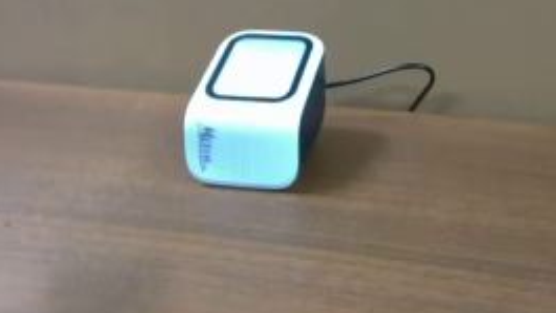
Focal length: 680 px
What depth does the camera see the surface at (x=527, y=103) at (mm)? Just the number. 609
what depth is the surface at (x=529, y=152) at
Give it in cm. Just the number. 54.9
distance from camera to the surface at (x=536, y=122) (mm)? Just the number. 613
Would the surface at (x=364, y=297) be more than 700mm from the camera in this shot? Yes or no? No
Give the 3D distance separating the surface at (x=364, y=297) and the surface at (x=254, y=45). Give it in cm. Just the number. 25.4
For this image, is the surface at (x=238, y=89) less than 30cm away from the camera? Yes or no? No
